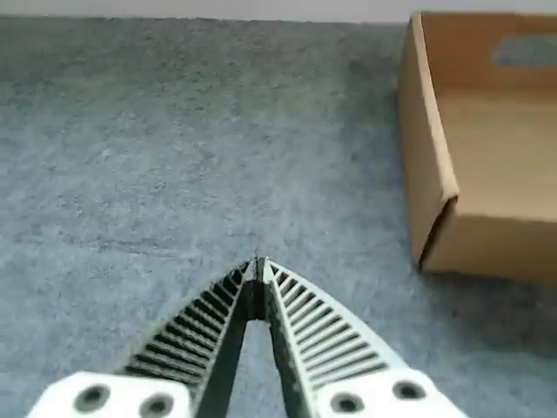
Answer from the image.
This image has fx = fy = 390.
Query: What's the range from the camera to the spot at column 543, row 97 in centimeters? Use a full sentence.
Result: The camera sees the spot at column 543, row 97 at a depth of 28.4 cm.
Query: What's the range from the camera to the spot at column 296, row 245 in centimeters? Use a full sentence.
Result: The camera sees the spot at column 296, row 245 at a depth of 23.0 cm.
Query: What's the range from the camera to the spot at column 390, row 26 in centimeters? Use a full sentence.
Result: The camera sees the spot at column 390, row 26 at a depth of 38.5 cm.
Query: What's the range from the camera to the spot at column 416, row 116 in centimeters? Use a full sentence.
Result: The camera sees the spot at column 416, row 116 at a depth of 22.9 cm.
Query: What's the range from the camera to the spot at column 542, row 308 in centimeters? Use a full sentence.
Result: The camera sees the spot at column 542, row 308 at a depth of 19.6 cm.
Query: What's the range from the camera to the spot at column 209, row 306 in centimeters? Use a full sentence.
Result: The camera sees the spot at column 209, row 306 at a depth of 10.4 cm.
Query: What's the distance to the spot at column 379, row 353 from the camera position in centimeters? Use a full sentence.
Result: The range from the camera to the spot at column 379, row 353 is 8.6 cm.
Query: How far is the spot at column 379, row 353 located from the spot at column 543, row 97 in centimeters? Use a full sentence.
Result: The vector from the spot at column 379, row 353 to the spot at column 543, row 97 has a length of 28.5 cm.
